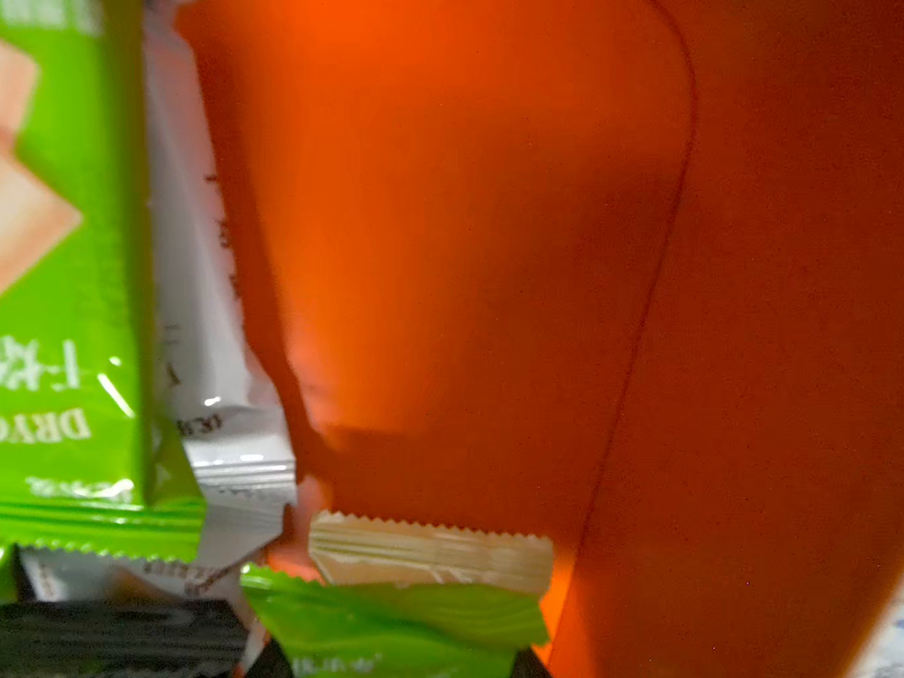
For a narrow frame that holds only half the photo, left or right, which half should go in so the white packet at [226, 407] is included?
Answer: Left.
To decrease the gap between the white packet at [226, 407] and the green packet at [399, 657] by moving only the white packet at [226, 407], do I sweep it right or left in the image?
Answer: Right.
